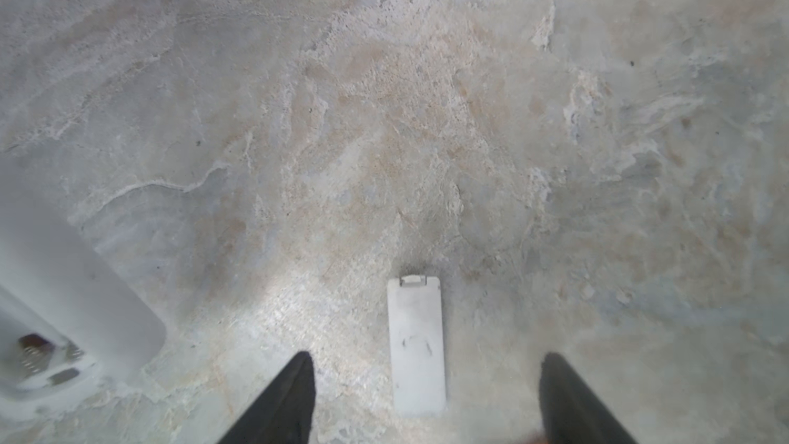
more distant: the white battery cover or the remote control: The white battery cover.
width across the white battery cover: 25mm.
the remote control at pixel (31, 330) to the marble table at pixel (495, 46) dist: 198mm.
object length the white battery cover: 62mm.
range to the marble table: 178mm.
